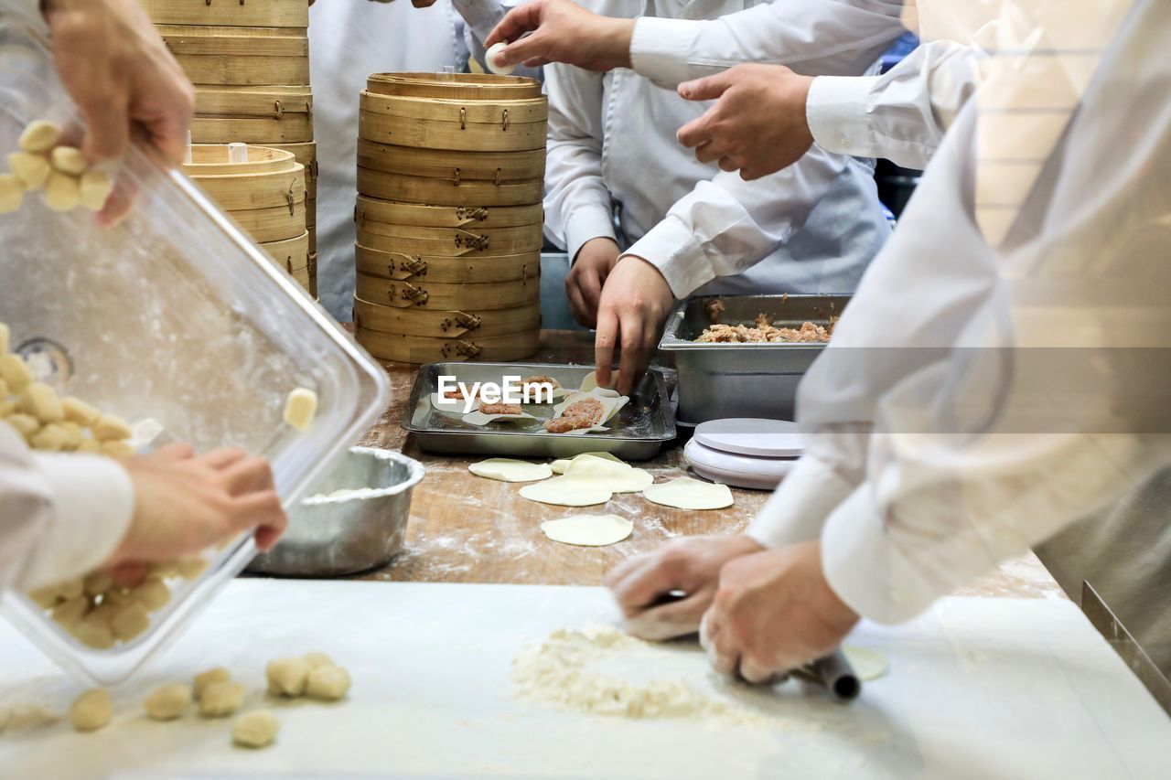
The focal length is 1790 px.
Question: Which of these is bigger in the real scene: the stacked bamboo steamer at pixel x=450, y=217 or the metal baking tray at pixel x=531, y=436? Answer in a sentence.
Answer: Of the two objects, the stacked bamboo steamer at pixel x=450, y=217 and the metal baking tray at pixel x=531, y=436, the larger is the stacked bamboo steamer.

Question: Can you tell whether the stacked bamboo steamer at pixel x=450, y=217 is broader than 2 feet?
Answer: Nope.

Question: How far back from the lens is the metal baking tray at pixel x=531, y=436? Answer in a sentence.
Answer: From the viewpoint of this photo, the metal baking tray at pixel x=531, y=436 is 6.8 feet away.

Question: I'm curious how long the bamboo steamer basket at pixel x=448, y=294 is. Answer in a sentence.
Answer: A ruler laid along the bamboo steamer basket at pixel x=448, y=294 would read about 0.8 feet.

